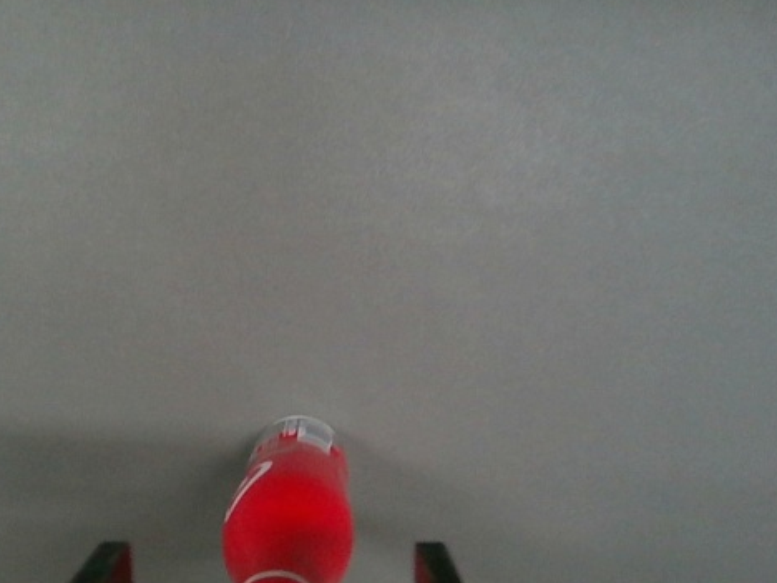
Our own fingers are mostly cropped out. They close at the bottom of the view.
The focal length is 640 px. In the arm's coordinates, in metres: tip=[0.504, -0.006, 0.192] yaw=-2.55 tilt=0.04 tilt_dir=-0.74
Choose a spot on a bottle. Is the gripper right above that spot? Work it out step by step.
Bottle: at (286, 520)
Going straight down, the gripper lands at: (287, 442)
Gap right in the image ≈ 0.002 m
Gap up in the image ≈ -0.013 m
Image right, in the arm's axes = (cos(yaw), sin(yaw)) = (cos(-2.55), sin(-2.55)) = (-0.830, -0.558)
Image up, in the arm's axes = (-sin(yaw), cos(yaw)) = (0.558, -0.830)
Move = gap right * image right + gap up * image up = 0.002 * (-0.830, -0.558) + (-0.013) * (0.558, -0.830) = (-0.009, 0.010) m
Goal = tip + move = (0.504, -0.006) + (-0.009, 0.010) = (0.495, 0.004) m
Distance to move = sqrt((-0.009)^2 + 0.010^2) = 0.013 m
Lined up (within 0.02 m)? 0.013 < 0.02, so yes
